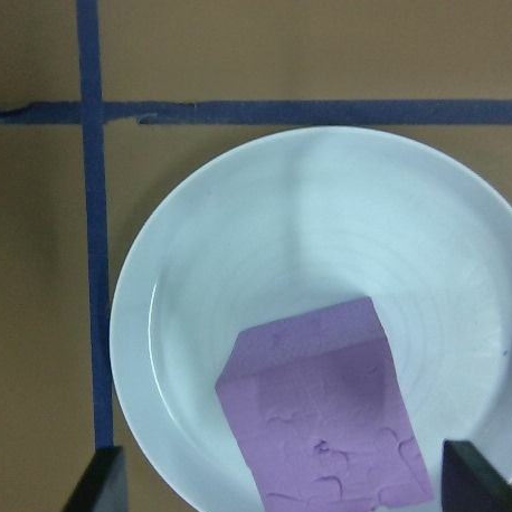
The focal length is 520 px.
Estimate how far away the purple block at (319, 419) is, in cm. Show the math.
Physical size ~ 5.5 cm
Endpoints: (239, 444), (400, 396)
Apparent size = sqrt((400 - 239)**2 + (444 - 396)**2) = 168 px
Distance = focal length * physical size / apparent size = 520 * 5.5 / 168 = 17.0 cm
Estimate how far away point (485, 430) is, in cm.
22.2
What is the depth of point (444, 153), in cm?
21.1
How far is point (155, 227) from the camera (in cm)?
22.4
